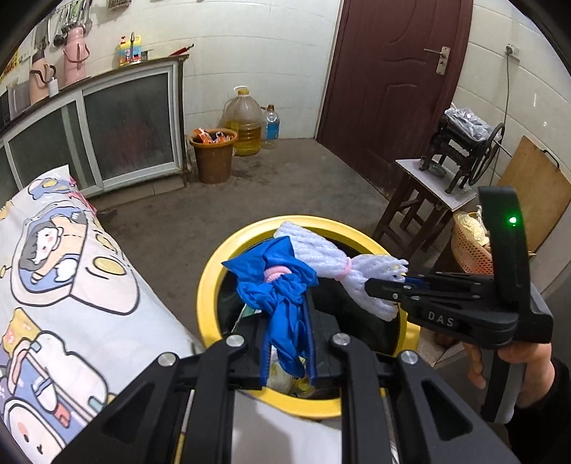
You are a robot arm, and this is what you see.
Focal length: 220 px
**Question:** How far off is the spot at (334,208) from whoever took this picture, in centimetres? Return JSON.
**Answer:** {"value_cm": 119.9}

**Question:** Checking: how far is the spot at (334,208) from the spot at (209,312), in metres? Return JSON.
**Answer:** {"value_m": 1.072}

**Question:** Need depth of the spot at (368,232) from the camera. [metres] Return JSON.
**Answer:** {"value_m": 1.089}

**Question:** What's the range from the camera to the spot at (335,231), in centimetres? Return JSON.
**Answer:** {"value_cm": 32.9}

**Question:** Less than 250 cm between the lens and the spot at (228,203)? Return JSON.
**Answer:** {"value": true}

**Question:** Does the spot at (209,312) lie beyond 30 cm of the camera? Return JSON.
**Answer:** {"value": false}

